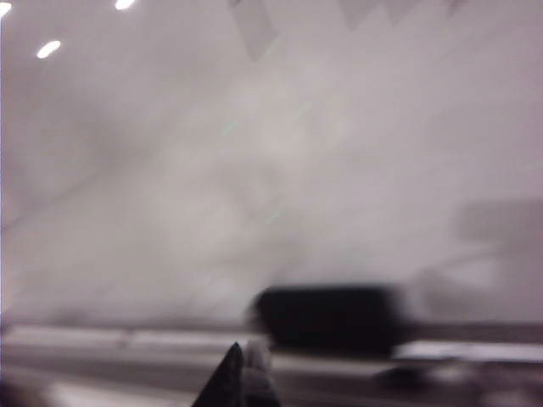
<question>Point to the whiteboard, then give the depth in centimetres.</question>
<answer>(255, 153), 30.6 centimeters</answer>
<question>Locate the eraser with one point.</question>
<answer>(327, 318)</answer>
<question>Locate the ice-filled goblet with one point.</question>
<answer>I'd need a view that shows the ice-filled goblet, and this one doesn't.</answer>
